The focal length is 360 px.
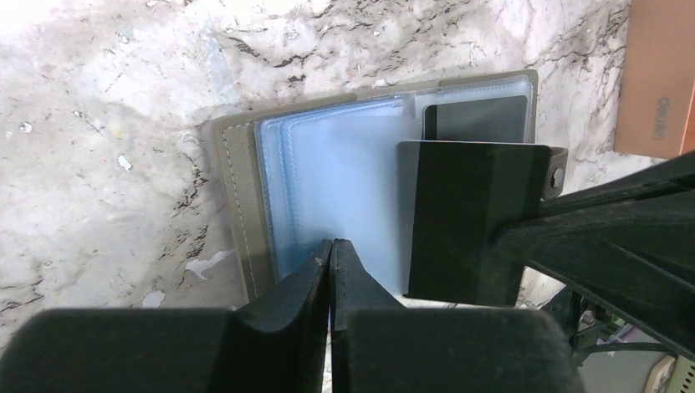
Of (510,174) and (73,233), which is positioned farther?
(510,174)

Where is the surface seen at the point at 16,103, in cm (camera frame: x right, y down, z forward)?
(-8.6, -2.4, 9.4)

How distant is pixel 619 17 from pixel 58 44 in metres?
0.311

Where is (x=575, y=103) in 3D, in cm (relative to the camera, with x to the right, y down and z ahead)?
(15.4, -6.3, 24.2)

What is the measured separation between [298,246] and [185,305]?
0.047 metres

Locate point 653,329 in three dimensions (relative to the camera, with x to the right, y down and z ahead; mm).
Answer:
(109, 47, 126)

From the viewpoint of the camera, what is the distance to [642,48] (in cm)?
25.2

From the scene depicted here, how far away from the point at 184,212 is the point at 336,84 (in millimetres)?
74

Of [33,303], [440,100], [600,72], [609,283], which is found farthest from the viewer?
[600,72]

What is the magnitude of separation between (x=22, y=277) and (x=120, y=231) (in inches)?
1.06

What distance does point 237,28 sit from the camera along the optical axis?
0.118 meters

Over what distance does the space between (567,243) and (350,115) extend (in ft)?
0.309

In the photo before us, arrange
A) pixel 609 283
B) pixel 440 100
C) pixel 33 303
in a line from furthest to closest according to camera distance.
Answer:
pixel 440 100 > pixel 609 283 > pixel 33 303

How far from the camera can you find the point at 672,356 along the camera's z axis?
1.950 feet

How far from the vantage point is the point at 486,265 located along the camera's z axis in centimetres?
15.2

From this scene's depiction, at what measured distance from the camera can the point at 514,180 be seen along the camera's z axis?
13.8 centimetres

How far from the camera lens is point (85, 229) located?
4.31 inches

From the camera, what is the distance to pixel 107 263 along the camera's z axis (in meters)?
0.115

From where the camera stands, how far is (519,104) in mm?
170

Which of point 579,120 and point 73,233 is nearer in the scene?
point 73,233

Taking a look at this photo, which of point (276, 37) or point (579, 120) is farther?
point (579, 120)

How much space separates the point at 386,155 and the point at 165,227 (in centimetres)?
8.8

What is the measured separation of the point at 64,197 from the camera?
10.5 centimetres
